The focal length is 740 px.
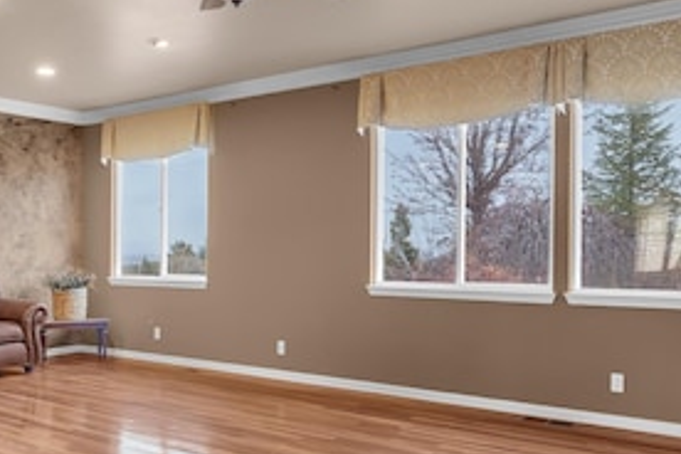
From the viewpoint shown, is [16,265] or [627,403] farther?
[16,265]

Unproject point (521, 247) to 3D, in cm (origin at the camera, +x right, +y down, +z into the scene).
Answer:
(134, 17, 580)

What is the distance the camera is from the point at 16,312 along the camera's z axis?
6942 millimetres

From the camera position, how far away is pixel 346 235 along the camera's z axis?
6563 millimetres

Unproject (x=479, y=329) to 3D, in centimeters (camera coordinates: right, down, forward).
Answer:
(104, 80, 584)

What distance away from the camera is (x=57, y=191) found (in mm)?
8330

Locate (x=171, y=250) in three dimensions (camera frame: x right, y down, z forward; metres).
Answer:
(-1.87, 0.26, 7.91)

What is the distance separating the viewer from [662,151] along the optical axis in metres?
5.31

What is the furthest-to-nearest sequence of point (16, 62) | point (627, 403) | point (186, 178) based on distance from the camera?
point (186, 178) > point (16, 62) > point (627, 403)

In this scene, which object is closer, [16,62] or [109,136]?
[16,62]

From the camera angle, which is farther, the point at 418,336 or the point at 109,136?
the point at 109,136

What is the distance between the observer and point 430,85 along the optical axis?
6.09 m

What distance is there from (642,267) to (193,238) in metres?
4.33

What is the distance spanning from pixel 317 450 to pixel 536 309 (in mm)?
2100

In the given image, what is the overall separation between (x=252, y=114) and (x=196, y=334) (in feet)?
7.56

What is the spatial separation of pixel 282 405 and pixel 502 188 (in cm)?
240

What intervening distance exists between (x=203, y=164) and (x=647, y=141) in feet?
13.8

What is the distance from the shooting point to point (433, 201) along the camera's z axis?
628cm

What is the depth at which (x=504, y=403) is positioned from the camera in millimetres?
5693

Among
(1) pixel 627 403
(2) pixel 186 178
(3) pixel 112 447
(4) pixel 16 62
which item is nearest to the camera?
(3) pixel 112 447

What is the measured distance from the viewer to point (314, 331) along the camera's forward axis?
6663 mm

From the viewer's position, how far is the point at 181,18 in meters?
5.20

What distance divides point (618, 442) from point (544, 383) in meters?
0.77
